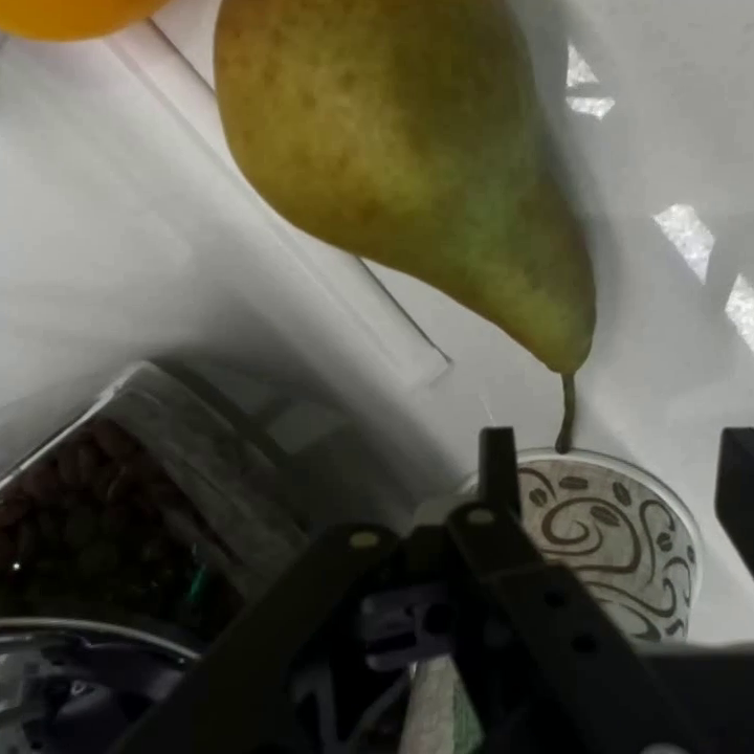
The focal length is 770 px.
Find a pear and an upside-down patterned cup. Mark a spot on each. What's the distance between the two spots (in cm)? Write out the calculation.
Pear: at (434, 157), depth ≈ 14.5 cm
Upside-down patterned cup: at (602, 534), depth ≈ 21.4 cm
Difference across the image ≈ 9.5 cm
Depth difference = 21.4 − 14.5 = 6.9 cm
Straight-line distance = √(difference across the image² + depth difference²) = √(9.5² + 6.9²) = 11.7 cm
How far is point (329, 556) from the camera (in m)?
0.113
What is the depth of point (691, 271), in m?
0.201
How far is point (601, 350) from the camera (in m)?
0.219
